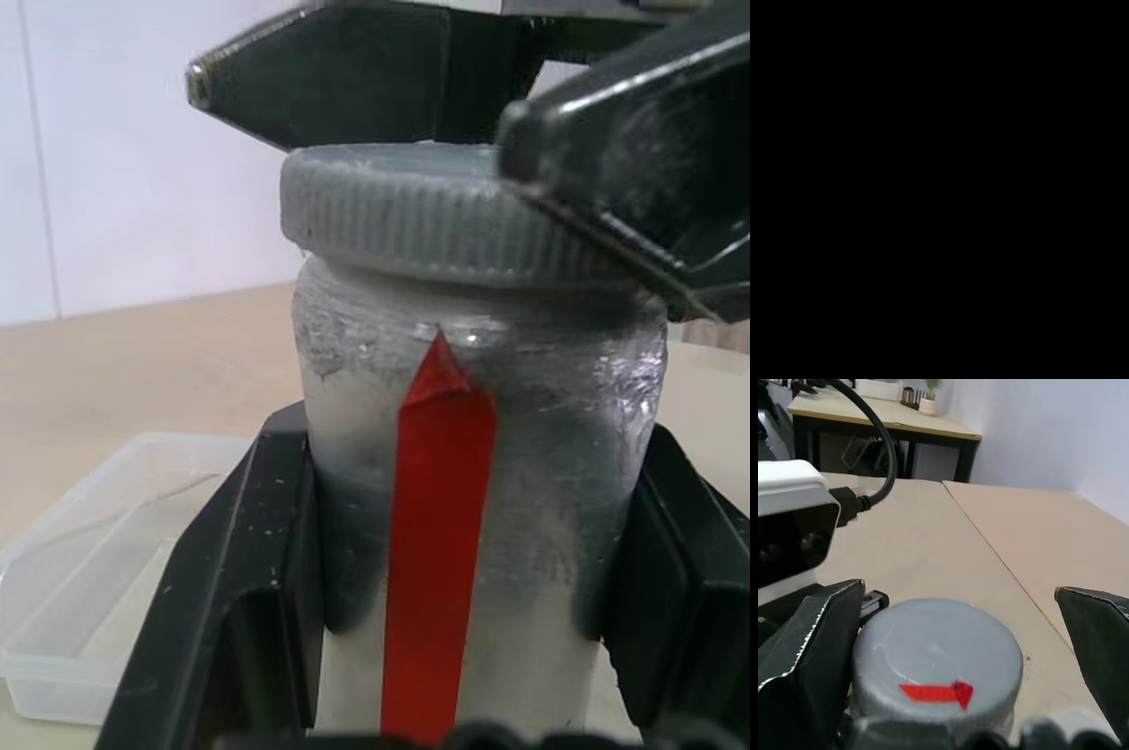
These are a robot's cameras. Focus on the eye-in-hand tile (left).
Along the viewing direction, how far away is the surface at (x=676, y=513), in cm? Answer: 6.5 centimeters
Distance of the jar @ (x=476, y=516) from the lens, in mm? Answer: 62 millimeters
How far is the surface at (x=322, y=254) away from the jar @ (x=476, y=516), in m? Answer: 0.031 meters
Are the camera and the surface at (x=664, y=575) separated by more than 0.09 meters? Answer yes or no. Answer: no
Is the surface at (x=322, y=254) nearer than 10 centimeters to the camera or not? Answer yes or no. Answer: yes
